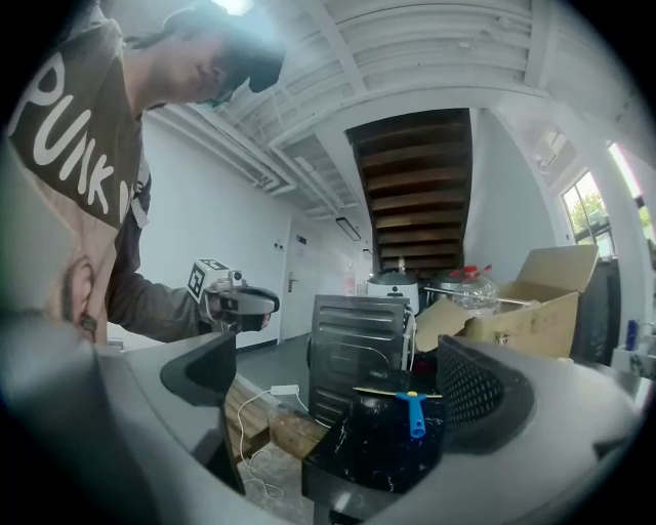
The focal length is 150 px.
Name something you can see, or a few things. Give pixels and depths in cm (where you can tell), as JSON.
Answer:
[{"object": "metal cabinet", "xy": [354, 349], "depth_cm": 73.4}, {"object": "squeegee", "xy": [411, 406]}, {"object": "open cardboard box", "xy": [531, 312]}]

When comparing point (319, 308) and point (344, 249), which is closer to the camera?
point (319, 308)

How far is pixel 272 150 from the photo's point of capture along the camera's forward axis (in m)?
1.52

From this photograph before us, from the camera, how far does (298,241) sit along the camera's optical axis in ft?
8.89

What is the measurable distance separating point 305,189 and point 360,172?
99.6 centimetres

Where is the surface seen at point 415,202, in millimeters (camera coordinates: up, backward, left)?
(708, -1647, -1034)

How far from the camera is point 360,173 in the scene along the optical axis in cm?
161.8

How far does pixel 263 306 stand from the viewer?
9.16 inches

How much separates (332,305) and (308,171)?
1.67 meters

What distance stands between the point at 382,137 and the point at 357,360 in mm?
1901

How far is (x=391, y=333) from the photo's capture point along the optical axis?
67.6cm

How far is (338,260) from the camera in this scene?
13.088 ft

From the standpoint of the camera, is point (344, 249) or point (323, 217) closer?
point (323, 217)

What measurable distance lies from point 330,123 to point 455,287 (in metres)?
1.93

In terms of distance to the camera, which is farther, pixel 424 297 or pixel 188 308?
pixel 424 297

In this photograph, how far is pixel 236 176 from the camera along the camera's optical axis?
5.392ft

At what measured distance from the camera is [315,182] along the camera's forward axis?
200.1 centimetres

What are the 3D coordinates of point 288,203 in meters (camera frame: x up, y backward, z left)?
(0.993, -2.508, 0.693)
